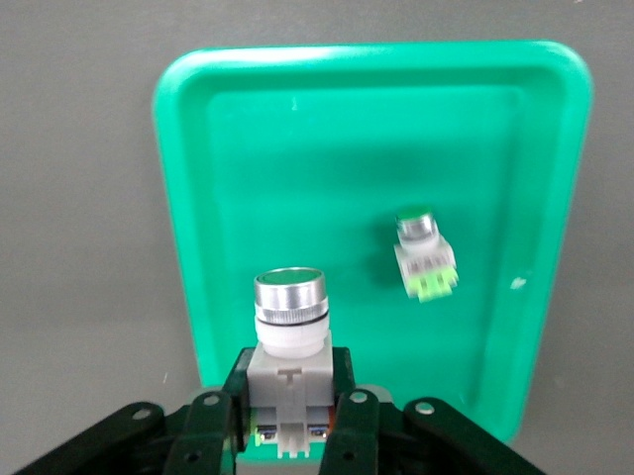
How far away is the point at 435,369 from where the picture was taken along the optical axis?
338 millimetres

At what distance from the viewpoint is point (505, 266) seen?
11.61 inches

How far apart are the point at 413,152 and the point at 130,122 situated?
196mm

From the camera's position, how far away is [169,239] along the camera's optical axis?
0.293 m

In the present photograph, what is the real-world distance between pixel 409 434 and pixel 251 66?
0.211 metres

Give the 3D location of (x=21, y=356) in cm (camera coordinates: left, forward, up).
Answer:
(26.0, 33.2, -10.0)

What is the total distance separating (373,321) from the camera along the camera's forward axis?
1.048 feet

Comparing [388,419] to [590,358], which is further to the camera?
[590,358]

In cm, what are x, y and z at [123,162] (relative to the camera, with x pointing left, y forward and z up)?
(13.9, 27.1, 5.6)

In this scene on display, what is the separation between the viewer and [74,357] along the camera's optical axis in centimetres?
33.3

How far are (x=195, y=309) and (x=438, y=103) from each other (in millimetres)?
227

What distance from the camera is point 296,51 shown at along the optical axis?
0.227 metres

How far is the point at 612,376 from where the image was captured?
34.4 cm

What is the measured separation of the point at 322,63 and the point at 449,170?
116 mm

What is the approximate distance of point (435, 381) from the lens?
0.343m

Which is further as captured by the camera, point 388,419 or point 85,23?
point 85,23

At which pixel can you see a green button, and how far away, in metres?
(290,326), 0.141 metres

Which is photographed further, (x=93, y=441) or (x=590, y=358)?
(x=590, y=358)
